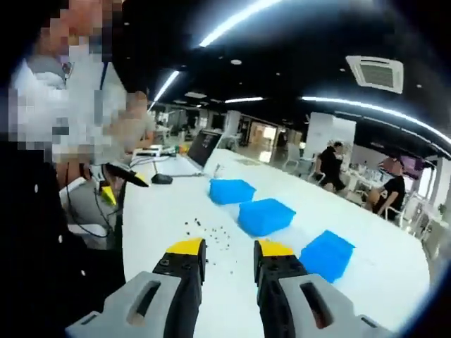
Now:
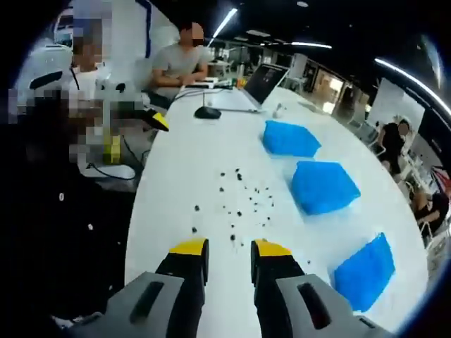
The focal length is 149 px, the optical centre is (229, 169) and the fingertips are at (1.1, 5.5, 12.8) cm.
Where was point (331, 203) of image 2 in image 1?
[274, 225]
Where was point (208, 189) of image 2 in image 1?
[177, 235]
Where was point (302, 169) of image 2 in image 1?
[244, 208]
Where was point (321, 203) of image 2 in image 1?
[266, 227]
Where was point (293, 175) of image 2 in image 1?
[238, 214]
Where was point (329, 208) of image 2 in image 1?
[273, 229]
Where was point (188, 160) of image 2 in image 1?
[156, 216]
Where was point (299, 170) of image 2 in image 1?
[242, 209]
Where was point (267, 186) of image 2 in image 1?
[221, 226]
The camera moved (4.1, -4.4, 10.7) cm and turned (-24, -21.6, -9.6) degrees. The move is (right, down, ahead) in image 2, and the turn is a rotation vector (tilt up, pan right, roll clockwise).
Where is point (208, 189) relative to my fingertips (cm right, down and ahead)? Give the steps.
Same point in image 1: (177, 235)
Lens distortion: too large to triangulate
Depth by eye ≈ 28.7 cm
Right of the camera = (x − centre x) × depth ÷ focal length = (208 − 229) × 28.7 ÷ 149 = -4.0 cm
Down from the camera = (y − centre y) × depth ÷ focal length = (189 − 169) × 28.7 ÷ 149 = 3.9 cm
From the fingertips = (right, down, depth) − fingertips = (-4.0, 3.9, 28.7) − (1.1, 5.5, 12.8) = (-5.1, -1.6, 15.9) cm
Would the fingertips close on that exact spot? no
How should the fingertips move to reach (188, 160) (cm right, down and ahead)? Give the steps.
Same point in image 1: (156, 216)
Lens distortion: too large to triangulate
Depth by eye ≈ 34.1 cm
Right of the camera ≈ -9.6 cm
Down from the camera ≈ -2.3 cm
From the fingertips = (right, down, depth) − fingertips = (-9.6, -2.3, 34.1) − (1.1, 5.5, 12.8) = (-10.7, -7.8, 21.3) cm
Would the fingertips close on that exact spot? no
